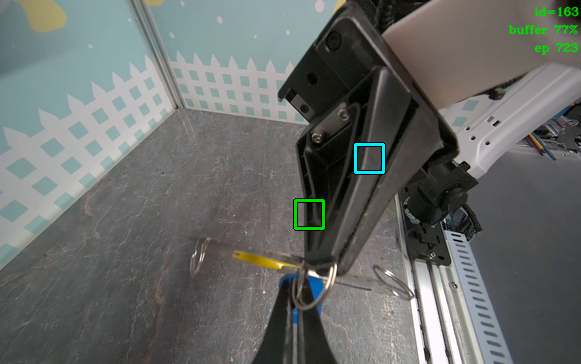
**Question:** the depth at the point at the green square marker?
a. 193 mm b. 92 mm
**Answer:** b

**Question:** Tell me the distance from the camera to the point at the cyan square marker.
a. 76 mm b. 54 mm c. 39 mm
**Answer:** a

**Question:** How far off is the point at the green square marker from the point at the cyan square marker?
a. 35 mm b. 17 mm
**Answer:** a

